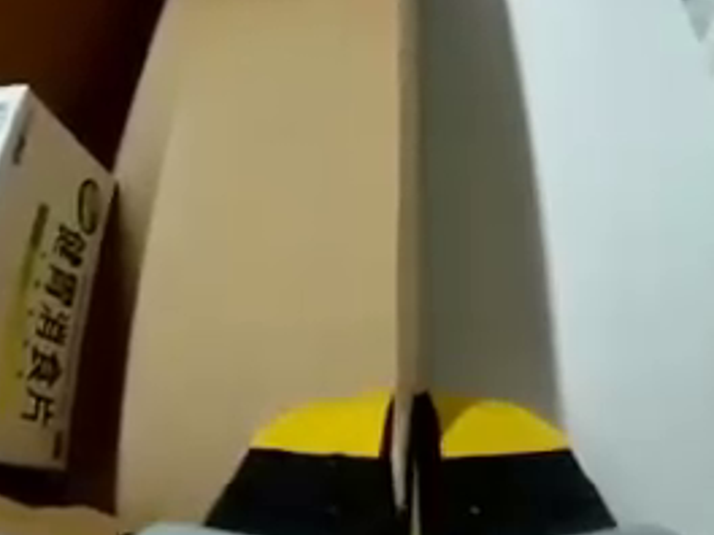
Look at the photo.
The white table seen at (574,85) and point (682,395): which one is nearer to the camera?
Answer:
point (682,395)
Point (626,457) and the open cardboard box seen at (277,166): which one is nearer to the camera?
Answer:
point (626,457)
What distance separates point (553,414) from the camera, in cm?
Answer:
16.6
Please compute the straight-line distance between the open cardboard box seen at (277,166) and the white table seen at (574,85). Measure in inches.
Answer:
4.7
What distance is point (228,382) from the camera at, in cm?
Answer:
18.6
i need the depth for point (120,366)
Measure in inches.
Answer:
7.7
